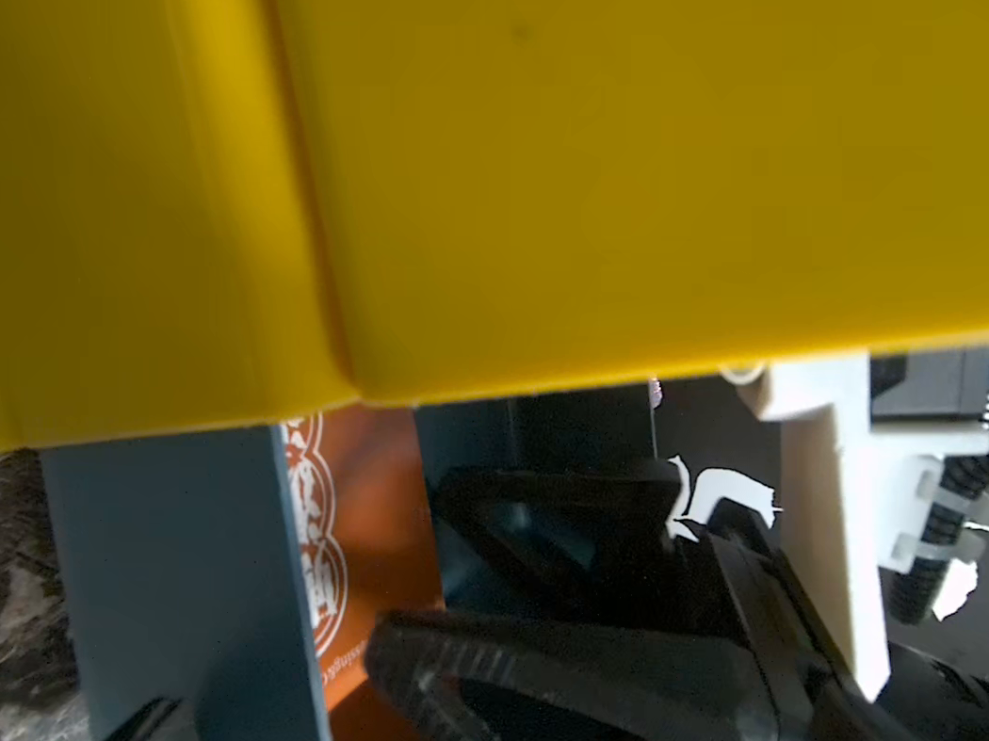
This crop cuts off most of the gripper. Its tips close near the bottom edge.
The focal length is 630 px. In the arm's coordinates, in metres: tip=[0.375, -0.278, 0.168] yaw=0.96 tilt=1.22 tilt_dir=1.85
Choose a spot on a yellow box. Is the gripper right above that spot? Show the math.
Yellow box: at (268, 118)
Spot straight below the gripper: (0, 673)
Error right in the image ~ -0.059 m (measured parallel to the ground, though from here the point appears right of the landing spot)
Error up in the image ~ 0.058 m
Image right, in the arm's axes = (cos(yaw), sin(yaw)) = (cos(0.96), sin(0.96)) = (0.574, 0.819)
Image up, in the arm's axes = (-sin(yaw), cos(yaw)) = (-0.819, 0.574)
Move = error right * image right + error up * image up = -0.059 * (0.574, 0.819) + 0.058 * (-0.819, 0.574) = (-0.081, -0.015) m
Target = tip + move = (0.375, -0.278) + (-0.081, -0.015) = (0.294, -0.293) m
Length of the move = sqrt((-0.081)**2 + (-0.015)**2) = 0.082 m
Lined up (within 0.02 m)? 0.082 >= 0.02, so no
